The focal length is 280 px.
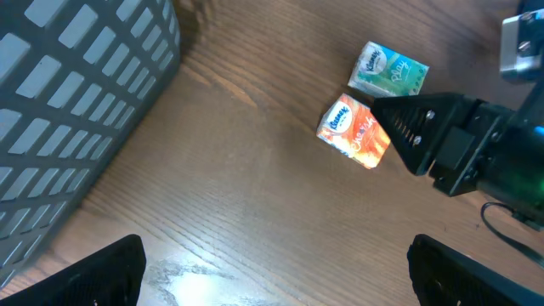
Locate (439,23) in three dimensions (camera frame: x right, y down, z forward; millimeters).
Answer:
(212, -166, 349)

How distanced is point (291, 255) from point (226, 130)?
0.525ft

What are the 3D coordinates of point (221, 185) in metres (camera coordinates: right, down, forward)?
(-0.060, 0.037, 0.316)

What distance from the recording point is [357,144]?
298 mm

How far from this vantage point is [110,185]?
1.025 feet

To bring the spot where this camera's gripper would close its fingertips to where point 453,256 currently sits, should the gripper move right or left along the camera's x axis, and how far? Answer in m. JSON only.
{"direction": "right", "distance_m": 0.050}

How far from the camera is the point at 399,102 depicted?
0.752 ft

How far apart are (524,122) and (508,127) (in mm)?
10

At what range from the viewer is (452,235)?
313 mm

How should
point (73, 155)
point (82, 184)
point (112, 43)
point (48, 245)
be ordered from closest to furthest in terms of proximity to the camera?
point (112, 43)
point (73, 155)
point (82, 184)
point (48, 245)

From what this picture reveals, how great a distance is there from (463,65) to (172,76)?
358mm

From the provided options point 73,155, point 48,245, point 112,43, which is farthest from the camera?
point 48,245

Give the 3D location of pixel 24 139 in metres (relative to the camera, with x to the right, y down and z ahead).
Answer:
(-0.155, -0.009, 0.170)

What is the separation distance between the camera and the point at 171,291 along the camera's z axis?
299 millimetres

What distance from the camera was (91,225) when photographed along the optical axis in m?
0.306

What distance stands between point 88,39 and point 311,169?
236mm

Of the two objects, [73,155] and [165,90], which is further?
[165,90]

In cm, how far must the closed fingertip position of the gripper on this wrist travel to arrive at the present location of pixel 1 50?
15.5

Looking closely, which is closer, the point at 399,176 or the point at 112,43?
the point at 112,43

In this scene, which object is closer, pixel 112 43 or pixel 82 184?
pixel 112 43

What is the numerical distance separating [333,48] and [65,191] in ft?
1.070

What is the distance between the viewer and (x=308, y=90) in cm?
33.3

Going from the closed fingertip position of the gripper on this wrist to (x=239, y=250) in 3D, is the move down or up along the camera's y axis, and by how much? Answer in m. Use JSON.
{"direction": "down", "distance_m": 0.074}

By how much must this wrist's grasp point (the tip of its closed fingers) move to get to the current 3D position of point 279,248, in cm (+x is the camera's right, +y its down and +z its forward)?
(0.7, 7.2, 21.2)

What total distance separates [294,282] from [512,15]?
431 millimetres

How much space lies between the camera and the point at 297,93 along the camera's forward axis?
33.3 centimetres

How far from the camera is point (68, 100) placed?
0.184 meters
